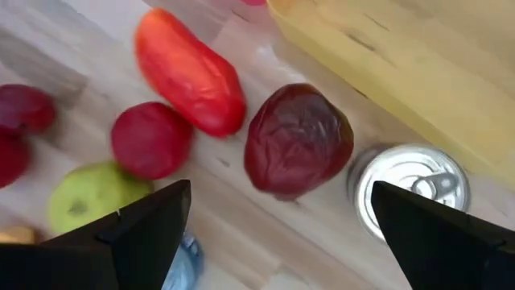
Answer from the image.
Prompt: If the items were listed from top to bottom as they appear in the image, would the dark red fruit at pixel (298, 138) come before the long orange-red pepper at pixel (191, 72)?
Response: No.

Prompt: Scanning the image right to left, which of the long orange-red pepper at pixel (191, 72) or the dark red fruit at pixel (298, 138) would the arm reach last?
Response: The long orange-red pepper.

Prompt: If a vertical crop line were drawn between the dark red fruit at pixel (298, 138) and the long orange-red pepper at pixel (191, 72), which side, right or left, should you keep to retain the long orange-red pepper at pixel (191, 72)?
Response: Left.

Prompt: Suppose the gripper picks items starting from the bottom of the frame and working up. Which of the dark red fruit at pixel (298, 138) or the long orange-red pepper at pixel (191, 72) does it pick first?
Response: The dark red fruit.

